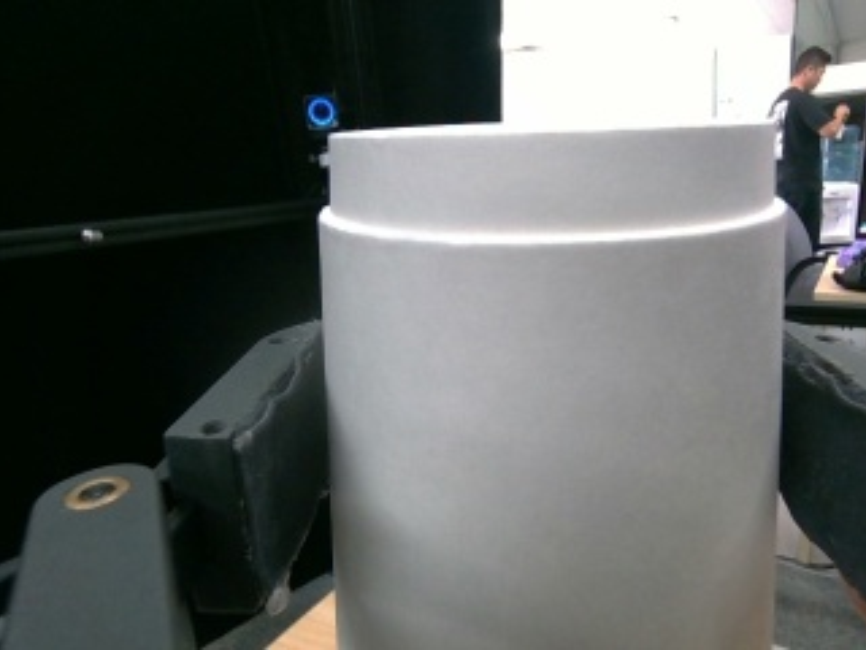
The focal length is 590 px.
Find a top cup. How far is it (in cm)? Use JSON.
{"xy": [553, 394], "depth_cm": 6.1}
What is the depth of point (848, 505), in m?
0.074
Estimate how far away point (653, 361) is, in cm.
6.2
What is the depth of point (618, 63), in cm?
476.7
